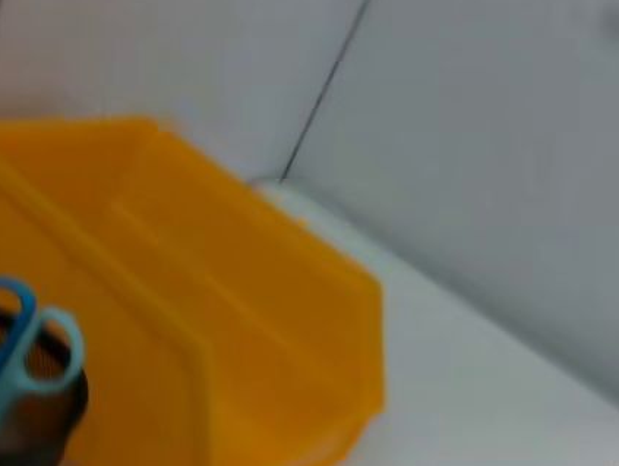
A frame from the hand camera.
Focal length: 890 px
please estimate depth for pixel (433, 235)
96.9 cm
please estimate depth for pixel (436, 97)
93.5 cm
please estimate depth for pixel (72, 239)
49.4 cm
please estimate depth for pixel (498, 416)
76.4 cm
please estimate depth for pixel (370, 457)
62.6 cm
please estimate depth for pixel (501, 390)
81.6 cm
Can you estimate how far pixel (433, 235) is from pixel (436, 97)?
14.7 cm
